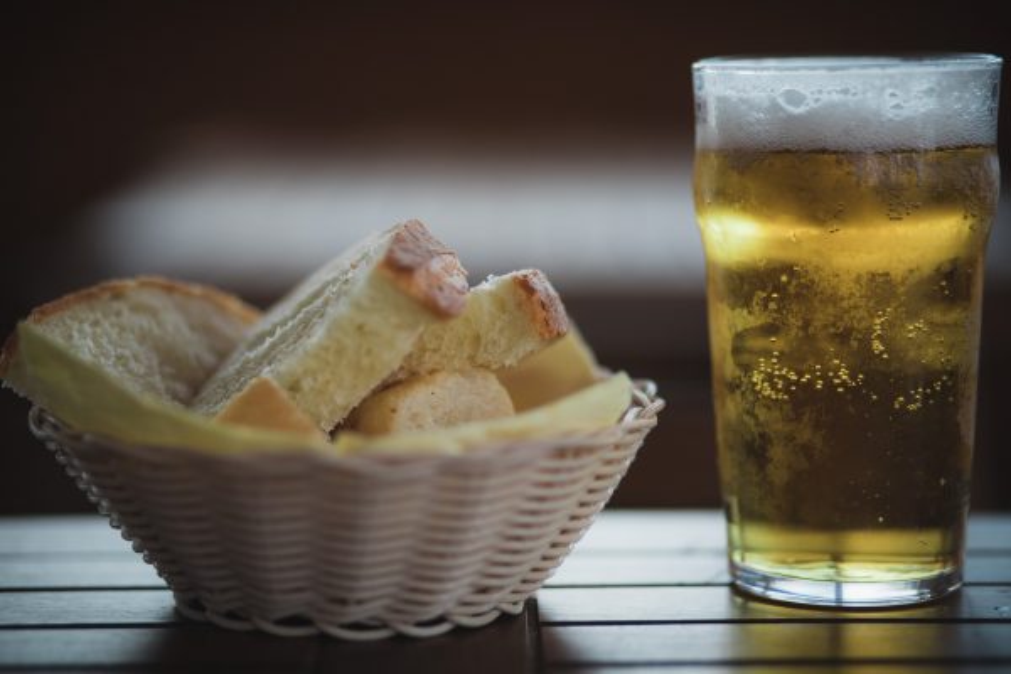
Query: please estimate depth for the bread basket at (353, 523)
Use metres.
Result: 0.552 metres
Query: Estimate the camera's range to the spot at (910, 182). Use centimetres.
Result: 60.6 centimetres
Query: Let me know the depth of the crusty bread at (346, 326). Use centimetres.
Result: 58.6 centimetres
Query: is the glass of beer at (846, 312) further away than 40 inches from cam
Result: nope
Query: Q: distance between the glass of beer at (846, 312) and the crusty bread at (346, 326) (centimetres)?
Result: 14.0 centimetres
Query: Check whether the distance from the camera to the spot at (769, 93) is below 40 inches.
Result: yep
